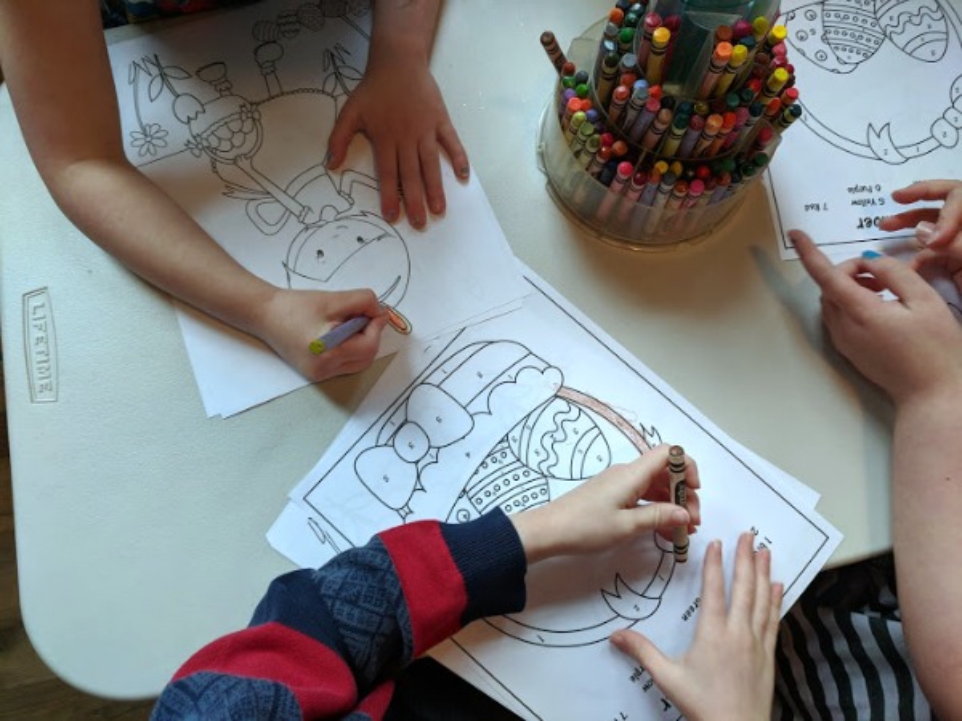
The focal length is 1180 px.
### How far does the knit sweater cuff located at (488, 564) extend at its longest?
68 millimeters

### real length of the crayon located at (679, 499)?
83 millimeters

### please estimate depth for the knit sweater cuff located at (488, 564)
818 millimeters

